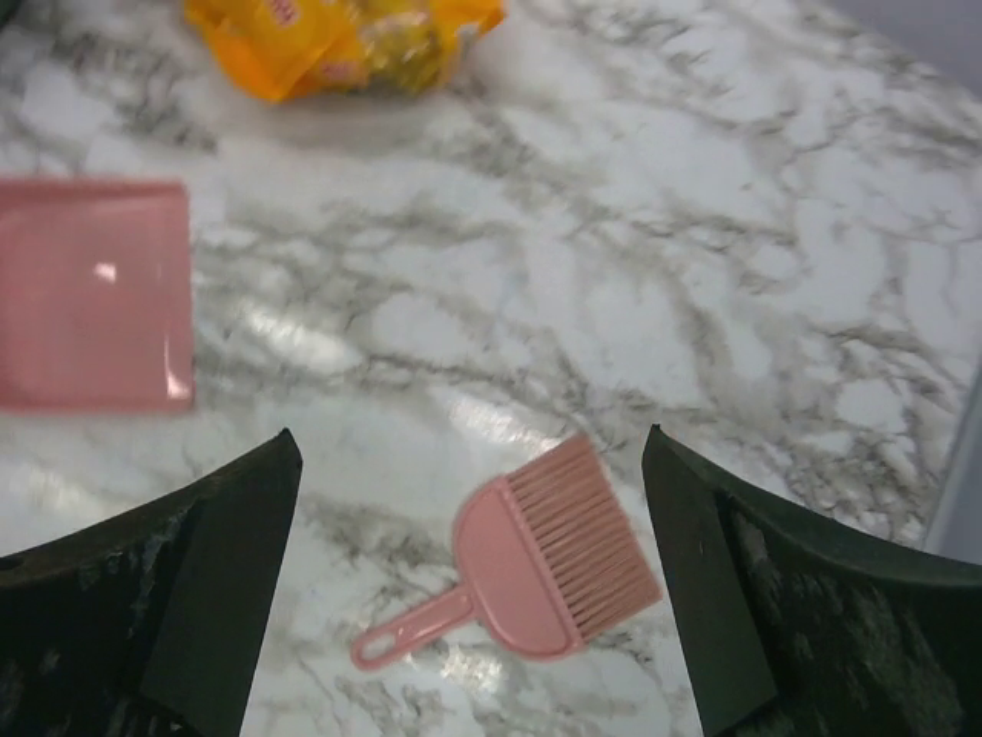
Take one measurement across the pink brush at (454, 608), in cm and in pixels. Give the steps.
Actual size: about 19.3 cm
Opposite edges: (355, 661), (625, 518)
Size in the image = sqrt((625 - 355)^2 + (661 - 518)^2) = 306 px
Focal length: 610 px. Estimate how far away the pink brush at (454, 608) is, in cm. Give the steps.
Depth = focal length * actual size / size in the image = 610 * 19.3 / 306 = 38.5 cm
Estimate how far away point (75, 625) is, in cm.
6.8
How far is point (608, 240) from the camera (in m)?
0.420
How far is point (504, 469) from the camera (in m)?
0.394
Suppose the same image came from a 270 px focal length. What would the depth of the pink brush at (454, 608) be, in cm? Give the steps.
Depth = focal length * actual size / size in the image = 270 * 19.3 / 306 = 17.0 cm
